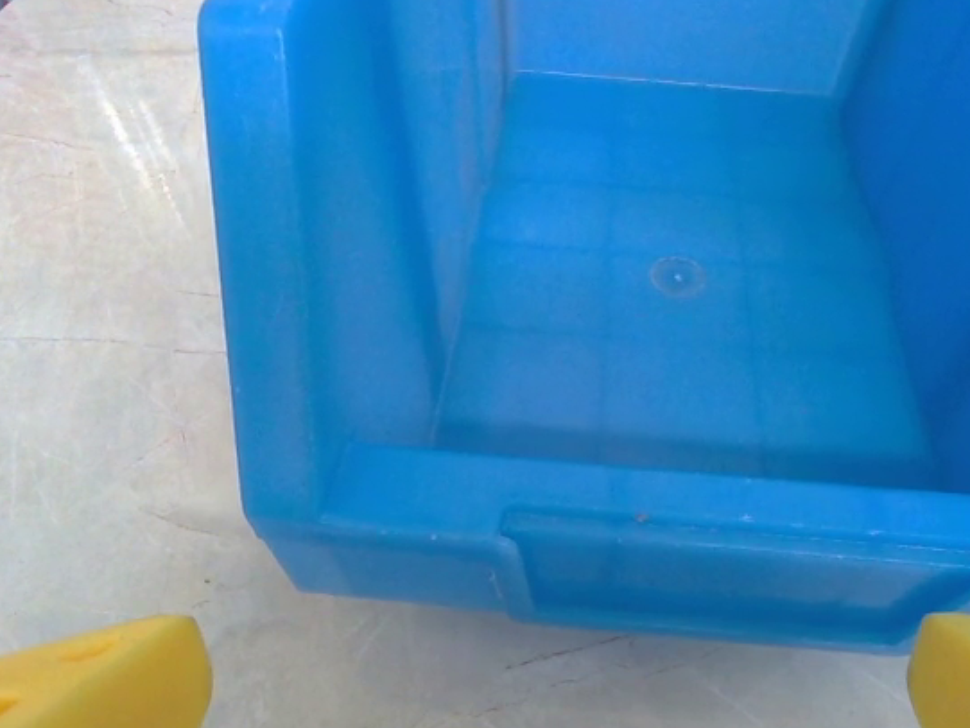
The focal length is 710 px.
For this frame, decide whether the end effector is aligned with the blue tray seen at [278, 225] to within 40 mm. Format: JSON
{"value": false}
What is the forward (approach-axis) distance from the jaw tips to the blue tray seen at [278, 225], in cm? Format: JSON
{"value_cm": 2.2}
